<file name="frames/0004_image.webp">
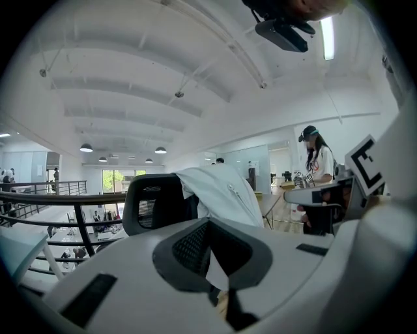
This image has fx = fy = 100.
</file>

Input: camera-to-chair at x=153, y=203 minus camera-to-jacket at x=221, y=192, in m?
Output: 0.06
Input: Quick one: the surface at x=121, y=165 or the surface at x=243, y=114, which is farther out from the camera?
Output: surface at x=121, y=165
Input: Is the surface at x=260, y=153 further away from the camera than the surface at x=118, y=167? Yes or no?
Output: No.
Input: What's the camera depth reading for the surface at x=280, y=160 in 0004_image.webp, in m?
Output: 3.50
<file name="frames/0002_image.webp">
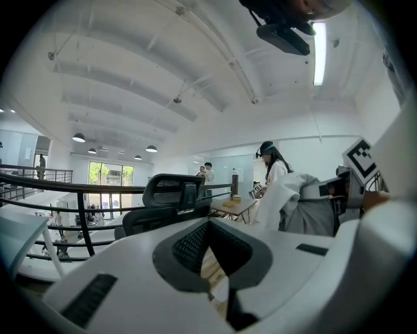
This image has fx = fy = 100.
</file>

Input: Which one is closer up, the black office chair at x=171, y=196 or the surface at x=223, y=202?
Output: black office chair at x=171, y=196
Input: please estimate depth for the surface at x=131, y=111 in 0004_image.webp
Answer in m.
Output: 2.95
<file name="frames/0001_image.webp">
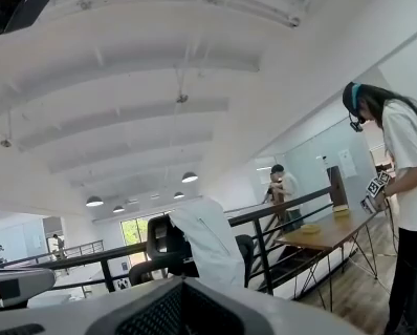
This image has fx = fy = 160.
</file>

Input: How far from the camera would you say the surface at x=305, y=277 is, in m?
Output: 1.45
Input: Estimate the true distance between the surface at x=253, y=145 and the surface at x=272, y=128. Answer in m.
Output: 0.76
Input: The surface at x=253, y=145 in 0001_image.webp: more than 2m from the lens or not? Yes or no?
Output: Yes.
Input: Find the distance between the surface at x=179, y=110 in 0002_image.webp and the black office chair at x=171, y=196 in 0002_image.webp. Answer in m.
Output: 3.89
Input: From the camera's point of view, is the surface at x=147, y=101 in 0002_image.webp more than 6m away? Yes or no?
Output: No.
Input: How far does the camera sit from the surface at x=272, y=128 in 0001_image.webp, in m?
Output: 3.26
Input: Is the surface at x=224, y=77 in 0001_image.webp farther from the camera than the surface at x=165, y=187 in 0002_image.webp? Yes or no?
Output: Yes.
